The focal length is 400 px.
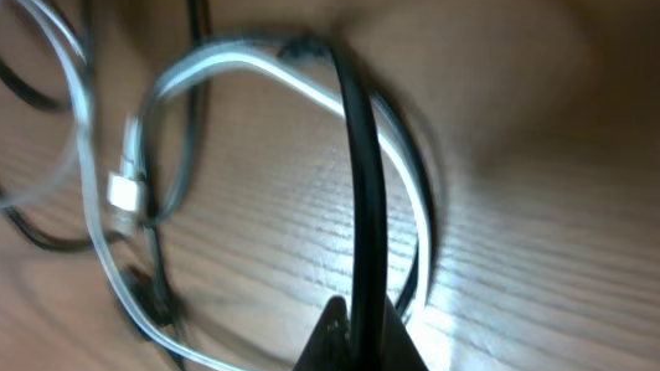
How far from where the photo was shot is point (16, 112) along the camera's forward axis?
22.9cm

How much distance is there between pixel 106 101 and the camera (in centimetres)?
19.8

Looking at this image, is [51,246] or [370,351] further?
[51,246]

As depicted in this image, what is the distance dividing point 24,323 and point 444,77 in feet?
0.980

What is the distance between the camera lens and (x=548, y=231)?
126mm

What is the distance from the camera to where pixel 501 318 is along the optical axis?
138 millimetres

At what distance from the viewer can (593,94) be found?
11.5cm

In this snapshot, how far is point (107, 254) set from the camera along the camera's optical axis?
21.9cm

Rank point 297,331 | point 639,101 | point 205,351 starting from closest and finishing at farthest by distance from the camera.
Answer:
1. point 639,101
2. point 297,331
3. point 205,351

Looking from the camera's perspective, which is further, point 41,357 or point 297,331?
point 41,357

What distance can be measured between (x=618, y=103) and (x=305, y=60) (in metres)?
0.103

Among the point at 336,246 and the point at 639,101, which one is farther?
the point at 336,246

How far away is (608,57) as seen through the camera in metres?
0.111

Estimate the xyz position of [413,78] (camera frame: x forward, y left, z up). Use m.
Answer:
(0.136, -0.029, 0.036)

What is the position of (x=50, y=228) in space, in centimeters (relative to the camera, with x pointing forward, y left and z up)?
(23.6, 16.0, -2.5)

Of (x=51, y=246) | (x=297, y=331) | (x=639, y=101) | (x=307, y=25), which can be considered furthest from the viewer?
(x=51, y=246)

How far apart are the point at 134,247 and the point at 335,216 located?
116 mm

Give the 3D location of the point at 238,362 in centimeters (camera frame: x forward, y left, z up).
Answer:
(19.4, 4.3, -8.5)

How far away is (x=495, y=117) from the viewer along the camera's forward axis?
0.417ft

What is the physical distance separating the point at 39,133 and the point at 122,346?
0.413 ft

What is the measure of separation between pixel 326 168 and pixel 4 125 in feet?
0.663

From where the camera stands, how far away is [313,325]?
0.172 metres
